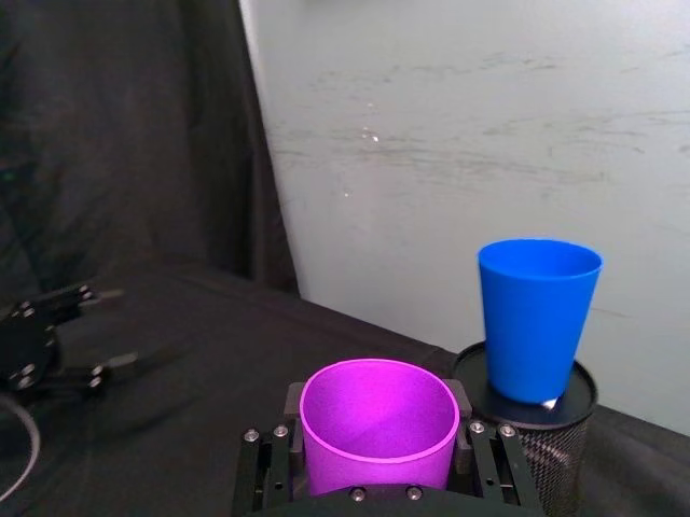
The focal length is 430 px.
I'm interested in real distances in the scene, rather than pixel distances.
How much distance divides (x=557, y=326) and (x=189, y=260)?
69.1 centimetres

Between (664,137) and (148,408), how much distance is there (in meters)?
0.627

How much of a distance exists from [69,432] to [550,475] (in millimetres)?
394

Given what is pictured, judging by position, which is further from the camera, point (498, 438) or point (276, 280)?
point (276, 280)

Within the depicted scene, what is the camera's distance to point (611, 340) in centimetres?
59.8

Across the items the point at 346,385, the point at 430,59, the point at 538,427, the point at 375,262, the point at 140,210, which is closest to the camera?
the point at 346,385

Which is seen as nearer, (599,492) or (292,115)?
(599,492)

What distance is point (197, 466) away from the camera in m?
0.334

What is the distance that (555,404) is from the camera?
9.42 inches

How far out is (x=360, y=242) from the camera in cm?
88.0

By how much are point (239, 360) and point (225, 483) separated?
0.163m

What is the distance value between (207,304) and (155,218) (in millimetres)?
274

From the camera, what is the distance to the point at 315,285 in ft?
3.412

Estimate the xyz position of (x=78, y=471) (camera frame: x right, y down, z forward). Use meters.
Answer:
(-0.214, 0.171, 0.339)

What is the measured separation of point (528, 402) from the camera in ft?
0.788

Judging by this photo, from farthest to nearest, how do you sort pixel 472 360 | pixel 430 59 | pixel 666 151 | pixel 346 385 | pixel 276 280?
pixel 276 280, pixel 430 59, pixel 666 151, pixel 472 360, pixel 346 385

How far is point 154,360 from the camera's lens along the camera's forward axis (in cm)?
48.2

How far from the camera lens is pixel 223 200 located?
87.4cm

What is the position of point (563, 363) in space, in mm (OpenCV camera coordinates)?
(118, 56, 228)

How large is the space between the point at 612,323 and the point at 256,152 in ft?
2.390

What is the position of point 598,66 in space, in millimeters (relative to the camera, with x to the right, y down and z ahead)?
(303, -230, 501)

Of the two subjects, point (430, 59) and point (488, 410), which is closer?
point (488, 410)

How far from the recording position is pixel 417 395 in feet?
0.521
